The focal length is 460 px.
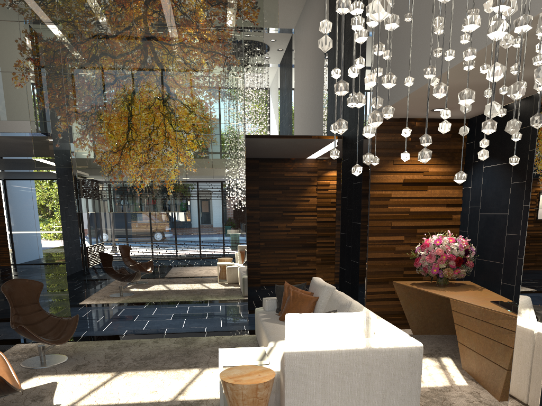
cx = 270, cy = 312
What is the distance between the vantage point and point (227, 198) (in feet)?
23.4

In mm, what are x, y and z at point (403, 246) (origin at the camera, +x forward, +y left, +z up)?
(6193, -1799, 903)

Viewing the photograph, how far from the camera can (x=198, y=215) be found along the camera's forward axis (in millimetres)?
7121

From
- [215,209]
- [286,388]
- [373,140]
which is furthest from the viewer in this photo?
[215,209]

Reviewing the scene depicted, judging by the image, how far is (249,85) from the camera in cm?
682

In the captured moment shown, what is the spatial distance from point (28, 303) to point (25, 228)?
11.9 metres

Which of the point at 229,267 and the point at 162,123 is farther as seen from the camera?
the point at 229,267

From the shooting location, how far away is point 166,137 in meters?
5.98

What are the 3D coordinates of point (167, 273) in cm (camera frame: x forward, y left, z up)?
(726, 164, 62)

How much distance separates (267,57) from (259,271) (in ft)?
15.1

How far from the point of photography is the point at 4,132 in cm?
657

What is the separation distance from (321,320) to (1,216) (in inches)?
592

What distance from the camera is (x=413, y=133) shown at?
588 cm

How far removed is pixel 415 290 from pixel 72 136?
15.9ft

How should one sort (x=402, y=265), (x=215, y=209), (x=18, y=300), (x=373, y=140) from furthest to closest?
(x=215, y=209) → (x=402, y=265) → (x=373, y=140) → (x=18, y=300)

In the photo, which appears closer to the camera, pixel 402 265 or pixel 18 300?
pixel 18 300

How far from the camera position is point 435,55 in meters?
1.86

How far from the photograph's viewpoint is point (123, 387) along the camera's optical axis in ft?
14.3

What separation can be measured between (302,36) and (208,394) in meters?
5.58

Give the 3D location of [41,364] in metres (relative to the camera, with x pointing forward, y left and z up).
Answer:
(5.02, 2.52, -0.57)

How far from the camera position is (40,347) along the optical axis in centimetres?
507

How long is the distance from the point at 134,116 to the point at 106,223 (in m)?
1.78
